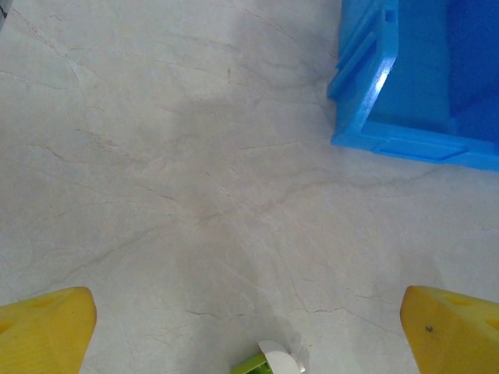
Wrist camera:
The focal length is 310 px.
Q: Before grasping the blue tray near (415, 86), does the gripper need to go left?
A. Yes B. No
A: B. No
Q: How far into the scene is the blue tray near (415, 86), counting from the camera?
A. 577mm B. 1003mm C. 332mm
A: C. 332mm
